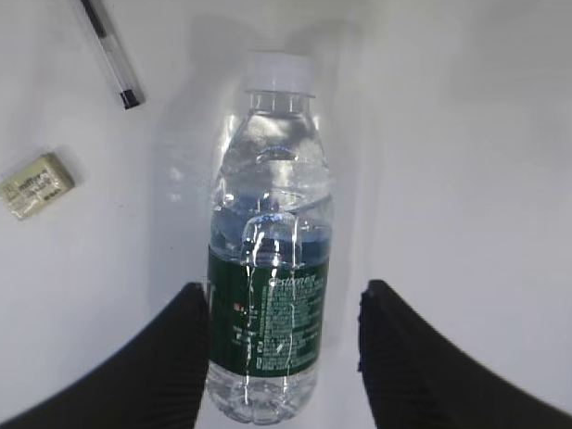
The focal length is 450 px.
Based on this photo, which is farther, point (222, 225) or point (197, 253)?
point (197, 253)

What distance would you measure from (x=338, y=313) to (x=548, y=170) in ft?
0.473

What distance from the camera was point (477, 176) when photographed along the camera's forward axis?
25.6cm

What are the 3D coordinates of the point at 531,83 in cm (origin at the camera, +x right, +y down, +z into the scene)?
(13.2, -7.0, 24.4)

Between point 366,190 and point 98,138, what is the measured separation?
0.149 meters

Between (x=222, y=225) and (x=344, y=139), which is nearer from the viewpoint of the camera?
(x=222, y=225)

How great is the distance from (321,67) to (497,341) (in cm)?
19.6

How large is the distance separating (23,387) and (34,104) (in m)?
0.171

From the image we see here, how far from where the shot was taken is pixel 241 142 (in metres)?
0.220

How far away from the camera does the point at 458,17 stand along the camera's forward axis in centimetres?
23.5

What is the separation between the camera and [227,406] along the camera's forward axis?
23.2cm

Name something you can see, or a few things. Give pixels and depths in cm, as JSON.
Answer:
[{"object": "eraser", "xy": [34, 185], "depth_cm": 23.7}]

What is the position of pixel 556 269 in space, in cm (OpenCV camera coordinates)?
(16.0, 3.2, 27.2)

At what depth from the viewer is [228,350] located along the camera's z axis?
0.717 feet

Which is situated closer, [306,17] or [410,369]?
[410,369]

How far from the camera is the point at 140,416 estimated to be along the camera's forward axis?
0.068 meters

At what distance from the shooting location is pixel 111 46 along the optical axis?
0.232 m

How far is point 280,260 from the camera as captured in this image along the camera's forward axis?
0.205 m
